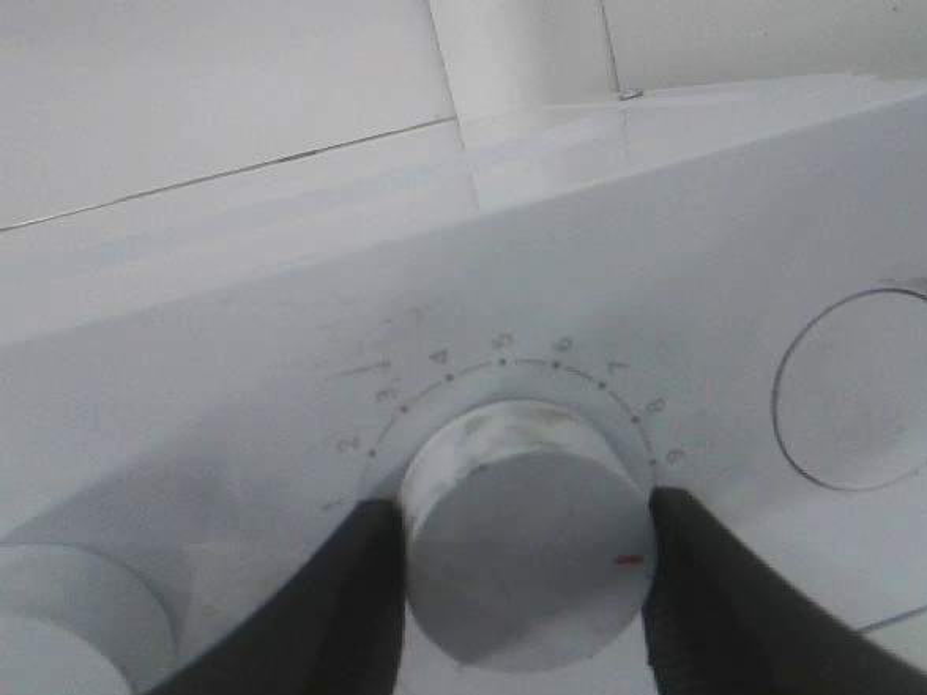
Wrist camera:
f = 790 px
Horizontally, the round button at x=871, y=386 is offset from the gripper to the right.
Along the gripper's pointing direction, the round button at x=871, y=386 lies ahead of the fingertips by 17 millimeters.
